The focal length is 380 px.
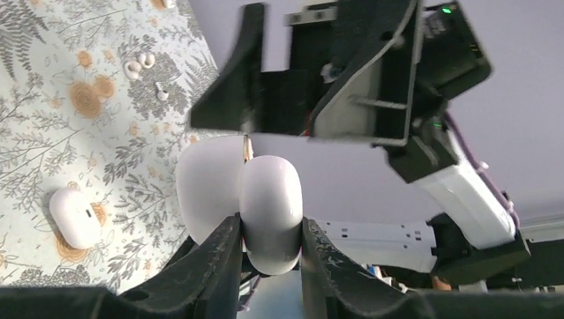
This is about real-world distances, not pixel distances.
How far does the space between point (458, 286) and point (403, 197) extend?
0.352m

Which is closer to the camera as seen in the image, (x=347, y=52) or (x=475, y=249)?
(x=347, y=52)

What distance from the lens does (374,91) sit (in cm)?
23.7

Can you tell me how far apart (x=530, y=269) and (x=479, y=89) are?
1.593 feet

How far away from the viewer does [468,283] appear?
0.516 meters

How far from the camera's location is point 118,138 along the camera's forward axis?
1.610 ft

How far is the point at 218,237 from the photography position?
0.115m

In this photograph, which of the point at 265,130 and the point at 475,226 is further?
the point at 475,226

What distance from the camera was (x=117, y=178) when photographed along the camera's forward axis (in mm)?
471

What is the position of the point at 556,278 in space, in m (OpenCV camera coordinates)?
(0.641, 0.280, 0.877)

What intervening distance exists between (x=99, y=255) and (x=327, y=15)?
347mm

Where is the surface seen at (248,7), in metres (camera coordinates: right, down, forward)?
(-0.026, -0.118, 0.299)

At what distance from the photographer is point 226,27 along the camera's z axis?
2.579ft

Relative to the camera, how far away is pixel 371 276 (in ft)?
0.286

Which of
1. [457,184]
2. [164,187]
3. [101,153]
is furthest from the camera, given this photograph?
[164,187]

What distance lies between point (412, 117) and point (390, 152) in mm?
40

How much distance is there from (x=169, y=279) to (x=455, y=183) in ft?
1.265

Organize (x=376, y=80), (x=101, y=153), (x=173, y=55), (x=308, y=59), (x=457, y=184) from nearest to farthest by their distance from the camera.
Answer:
(x=376, y=80), (x=308, y=59), (x=457, y=184), (x=101, y=153), (x=173, y=55)

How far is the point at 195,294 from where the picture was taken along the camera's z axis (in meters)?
0.072

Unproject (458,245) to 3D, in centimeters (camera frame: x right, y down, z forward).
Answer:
(23.9, 11.7, 51.2)

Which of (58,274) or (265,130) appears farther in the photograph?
(58,274)

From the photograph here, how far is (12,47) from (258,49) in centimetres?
27.9

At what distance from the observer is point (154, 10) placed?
63.8 cm
